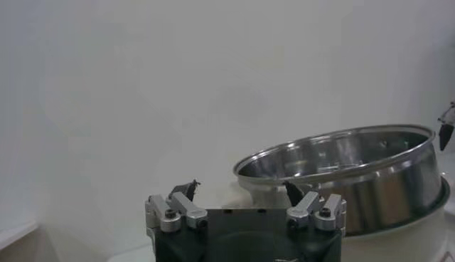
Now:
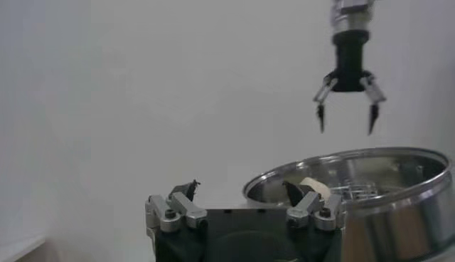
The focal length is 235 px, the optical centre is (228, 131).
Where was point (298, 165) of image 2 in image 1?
[289, 146]
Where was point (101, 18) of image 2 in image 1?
out of view
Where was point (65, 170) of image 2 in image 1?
[55, 156]
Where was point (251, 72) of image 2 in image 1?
[242, 55]
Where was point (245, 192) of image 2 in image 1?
[236, 171]
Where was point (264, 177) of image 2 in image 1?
[255, 158]
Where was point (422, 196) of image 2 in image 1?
[405, 164]
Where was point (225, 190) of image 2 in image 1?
[217, 174]
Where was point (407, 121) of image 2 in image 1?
[396, 104]
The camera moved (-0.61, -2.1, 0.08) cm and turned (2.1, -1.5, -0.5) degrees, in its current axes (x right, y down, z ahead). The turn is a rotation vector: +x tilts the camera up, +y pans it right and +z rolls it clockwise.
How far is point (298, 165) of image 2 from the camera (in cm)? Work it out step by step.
In image 1: (289, 146)
Lens distortion: small
Without the rotation = (289, 146) rotated by (-2.1, 1.5, 0.5) degrees = (296, 155)
Disparity in y = 155 - 165 = -10 px
Pixels from centre = 155 - 131 = 24 px
Depth = (focal length * move down - pixels from centre * move ahead) / disparity = (235 * (-2.1) - 24 * 0.08) / (-10) = (-493.5 - 1.92) / (-10) = -495.42 / (-10) = 49.5 cm
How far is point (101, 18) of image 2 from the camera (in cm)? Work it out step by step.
In image 1: out of view, so can't triangulate
Estimated depth ≈ 68.0 cm
